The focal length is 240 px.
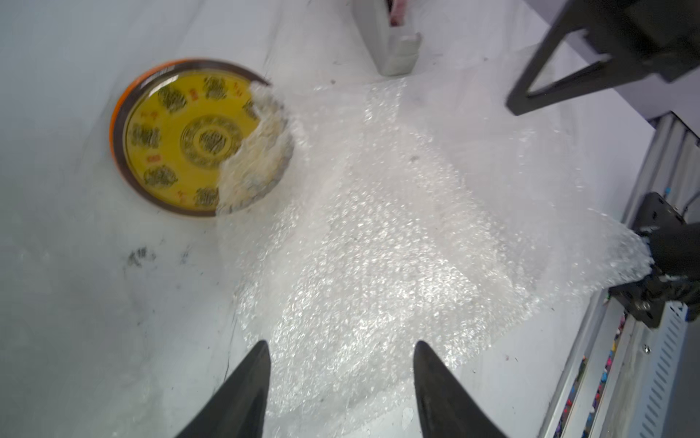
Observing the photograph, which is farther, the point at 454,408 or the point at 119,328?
the point at 119,328

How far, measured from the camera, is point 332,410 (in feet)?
0.706

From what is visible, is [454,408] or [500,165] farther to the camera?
[500,165]

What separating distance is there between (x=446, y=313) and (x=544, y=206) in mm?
206

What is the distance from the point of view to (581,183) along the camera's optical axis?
356mm

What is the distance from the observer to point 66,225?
205 millimetres

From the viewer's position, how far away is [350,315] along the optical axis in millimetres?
239

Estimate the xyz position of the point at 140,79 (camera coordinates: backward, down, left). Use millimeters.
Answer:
(-229, -119, 194)

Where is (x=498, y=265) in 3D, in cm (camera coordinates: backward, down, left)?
(-29.0, 5.5, -18.1)

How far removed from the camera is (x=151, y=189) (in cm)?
21.4

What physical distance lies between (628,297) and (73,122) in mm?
658

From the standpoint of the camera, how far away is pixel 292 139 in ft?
0.894

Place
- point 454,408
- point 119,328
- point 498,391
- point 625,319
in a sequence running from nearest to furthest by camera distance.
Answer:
point 454,408, point 119,328, point 498,391, point 625,319

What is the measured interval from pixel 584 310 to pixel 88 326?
1.675 ft

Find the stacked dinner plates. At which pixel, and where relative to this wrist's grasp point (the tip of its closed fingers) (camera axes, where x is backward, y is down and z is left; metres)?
(178, 139), offset (-0.138, -0.118, 0.161)

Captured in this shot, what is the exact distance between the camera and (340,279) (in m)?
0.245

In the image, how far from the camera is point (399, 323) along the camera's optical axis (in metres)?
0.247

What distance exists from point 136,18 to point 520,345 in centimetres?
54.2
